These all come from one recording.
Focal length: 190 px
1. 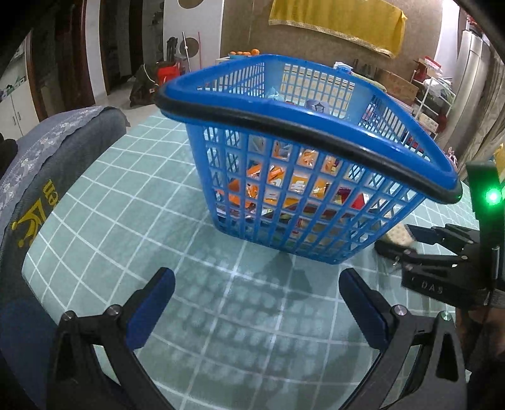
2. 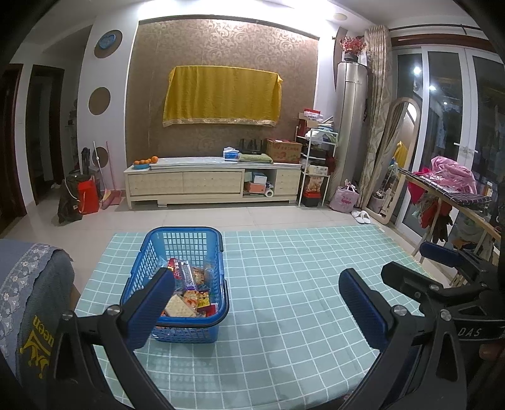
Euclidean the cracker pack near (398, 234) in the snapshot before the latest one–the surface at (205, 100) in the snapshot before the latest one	22.8 centimetres
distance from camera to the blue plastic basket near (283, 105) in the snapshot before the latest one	6.0 centimetres
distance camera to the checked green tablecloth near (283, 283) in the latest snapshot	48.7 centimetres
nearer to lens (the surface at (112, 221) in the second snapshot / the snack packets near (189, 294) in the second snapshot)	the snack packets near (189, 294) in the second snapshot
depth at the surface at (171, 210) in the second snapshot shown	163.9 centimetres
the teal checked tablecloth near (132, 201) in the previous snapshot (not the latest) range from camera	18.4 centimetres
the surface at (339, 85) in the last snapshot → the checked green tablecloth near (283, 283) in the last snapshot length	209.0 centimetres
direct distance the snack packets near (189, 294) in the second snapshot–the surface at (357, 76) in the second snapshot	224.1 centimetres
